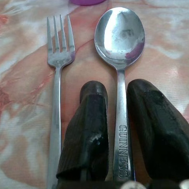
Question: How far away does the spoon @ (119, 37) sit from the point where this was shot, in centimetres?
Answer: 13.0 cm

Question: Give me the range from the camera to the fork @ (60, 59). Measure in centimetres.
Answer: 12.9 cm

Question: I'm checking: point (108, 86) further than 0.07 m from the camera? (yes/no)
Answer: yes

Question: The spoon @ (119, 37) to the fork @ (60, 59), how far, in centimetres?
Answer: 5.2 cm

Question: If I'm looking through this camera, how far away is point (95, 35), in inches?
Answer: 5.3 in

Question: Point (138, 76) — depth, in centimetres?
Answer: 11.2 cm

